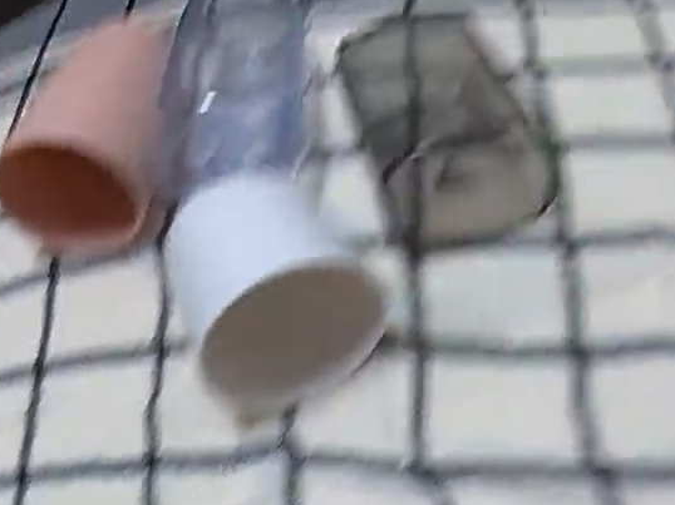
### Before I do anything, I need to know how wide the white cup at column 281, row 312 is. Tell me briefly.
Probably around 0.057 meters.

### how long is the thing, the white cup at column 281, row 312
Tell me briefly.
around 0.084 meters

